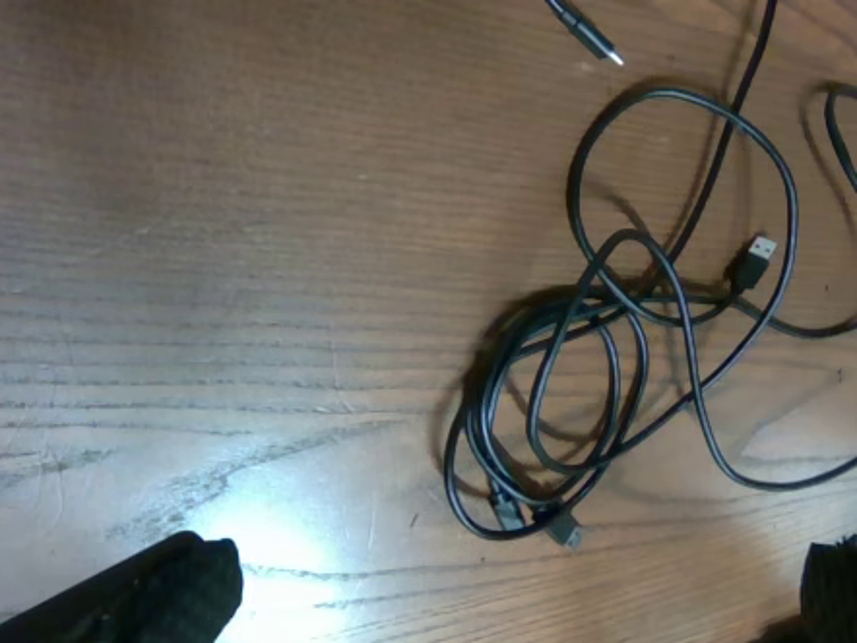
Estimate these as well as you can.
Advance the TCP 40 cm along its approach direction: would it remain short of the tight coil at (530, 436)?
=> No.
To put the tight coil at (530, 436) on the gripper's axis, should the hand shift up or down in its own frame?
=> In the gripper's own frame, the vertical direction toward the tight coil at (530, 436) is down.
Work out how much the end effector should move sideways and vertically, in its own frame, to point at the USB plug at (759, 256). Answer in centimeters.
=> The in-plane displacement from the gripper axis to the USB plug at (759, 256) amounts to 12.6 cm right and 3.1 cm down.
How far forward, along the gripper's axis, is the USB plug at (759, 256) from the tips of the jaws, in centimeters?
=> The USB plug at (759, 256): 25.4 cm.
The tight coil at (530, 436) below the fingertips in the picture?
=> No.
